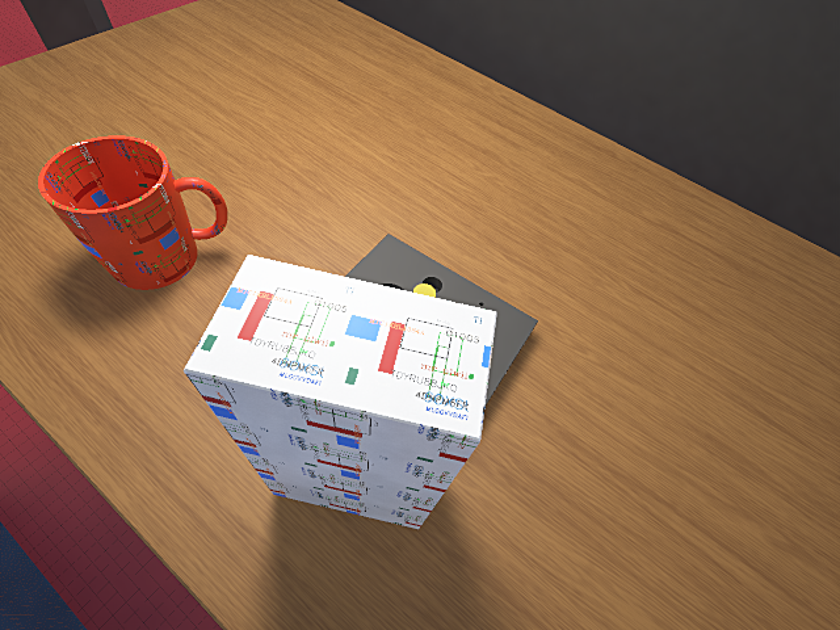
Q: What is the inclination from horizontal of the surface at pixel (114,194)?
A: approximately 86 deg
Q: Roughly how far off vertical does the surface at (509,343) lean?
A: approximately 90 deg
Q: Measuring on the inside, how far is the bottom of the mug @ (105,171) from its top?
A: approximately 98 millimeters
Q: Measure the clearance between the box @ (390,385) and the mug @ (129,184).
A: approximately 179 millimeters
